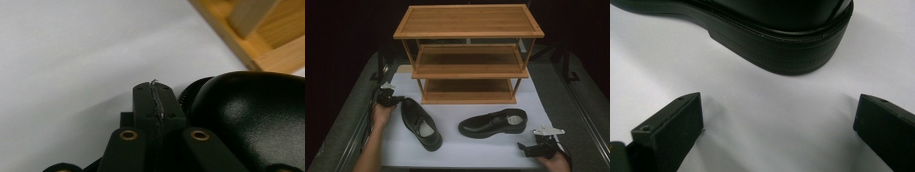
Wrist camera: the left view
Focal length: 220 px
How far off is the spot at (42, 167) from whoever took this picture? -> roughly 11.7 cm
How far are the spot at (42, 167) and the spot at (92, 62) from each other? -> roughly 7.4 cm
Estimate the camera's range to the spot at (66, 131). -> roughly 12.7 cm
So how far away from us is the spot at (92, 62) in this picture? -> roughly 15.0 cm
The spot at (141, 112) and the spot at (158, 54): which of them is farther from the lens? -> the spot at (158, 54)
Report the depth value at the spot at (289, 40). -> roughly 17.0 cm
